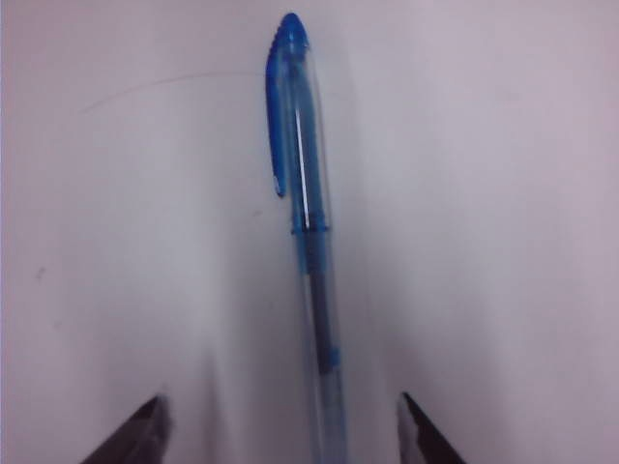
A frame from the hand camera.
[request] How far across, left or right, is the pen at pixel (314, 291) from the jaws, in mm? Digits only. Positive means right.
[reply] +8
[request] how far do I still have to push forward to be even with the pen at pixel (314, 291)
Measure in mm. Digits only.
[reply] 49
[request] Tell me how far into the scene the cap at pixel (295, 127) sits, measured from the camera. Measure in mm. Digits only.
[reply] 139
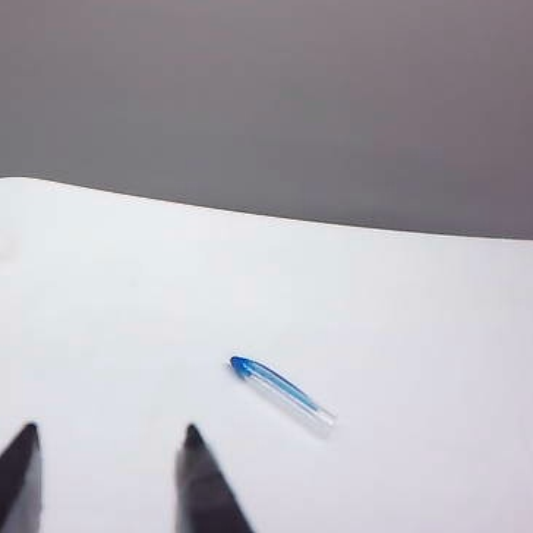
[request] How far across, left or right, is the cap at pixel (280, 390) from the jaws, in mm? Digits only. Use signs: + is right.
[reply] +66
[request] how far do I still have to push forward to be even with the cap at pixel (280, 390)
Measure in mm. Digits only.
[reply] 203
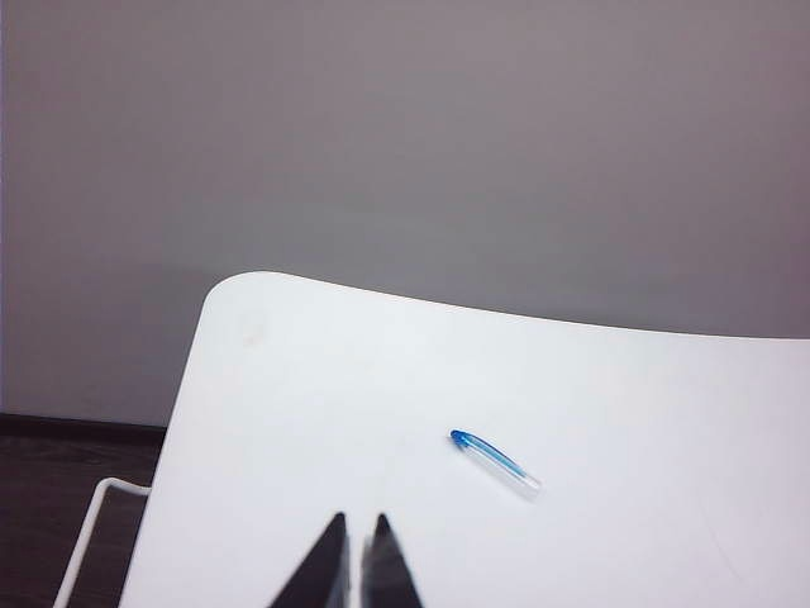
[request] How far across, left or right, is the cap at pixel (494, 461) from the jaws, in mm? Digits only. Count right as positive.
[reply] +57
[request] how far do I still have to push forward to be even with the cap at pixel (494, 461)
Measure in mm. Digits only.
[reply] 209
